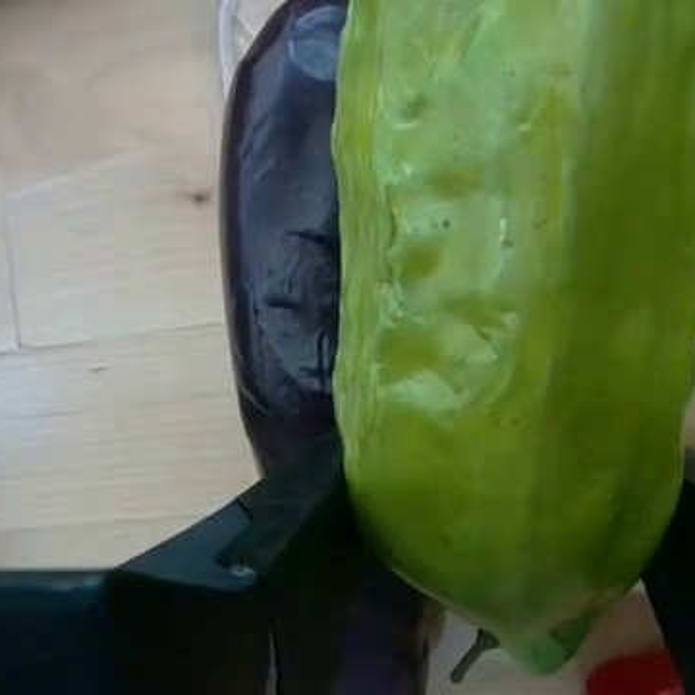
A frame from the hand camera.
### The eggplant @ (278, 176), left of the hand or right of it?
Confirmed: left.

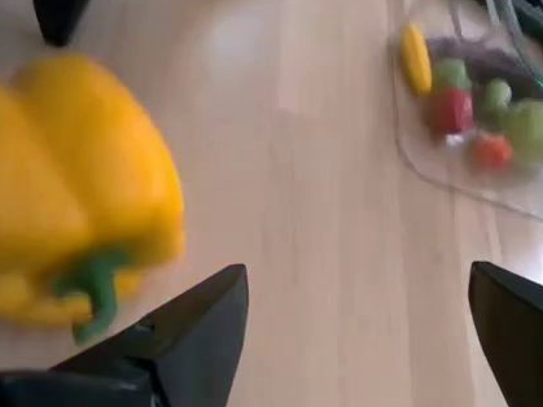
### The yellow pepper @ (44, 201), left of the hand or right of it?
Confirmed: left.

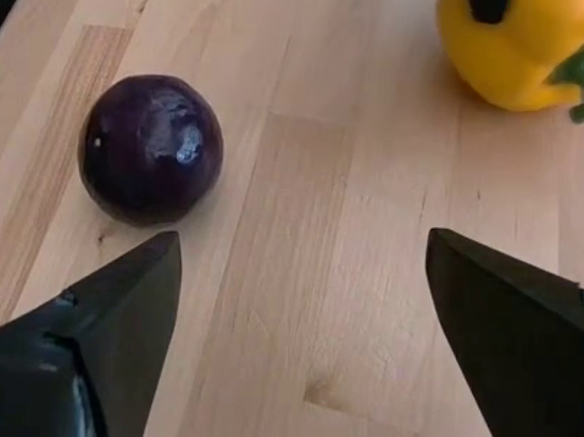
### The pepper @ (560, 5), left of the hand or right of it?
Confirmed: right.

